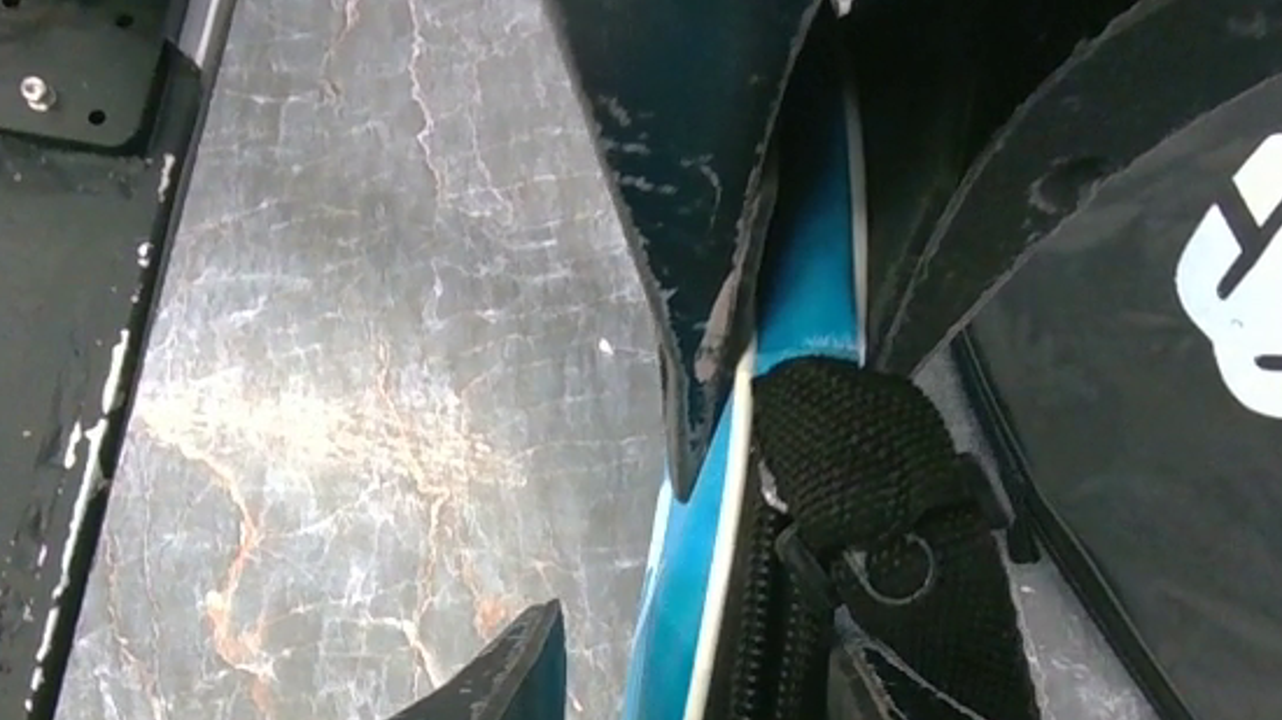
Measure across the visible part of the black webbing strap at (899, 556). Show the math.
True span: about 2.3 cm
Edge pixels: (801, 577), (995, 536)
Apparent span = sqrt((995 - 801)^2 + (577 - 536)^2) = 198 px
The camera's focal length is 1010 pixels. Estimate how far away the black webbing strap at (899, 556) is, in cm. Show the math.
Depth = focal length * true span / apparent span = 1010 * 2.3 / 198 = 11.7 cm
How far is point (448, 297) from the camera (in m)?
0.370
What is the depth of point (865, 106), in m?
0.122
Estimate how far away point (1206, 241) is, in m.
0.363
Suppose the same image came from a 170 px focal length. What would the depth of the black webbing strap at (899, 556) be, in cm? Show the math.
Depth = focal length * true span / apparent span = 170 * 2.3 / 198 = 2.0 cm
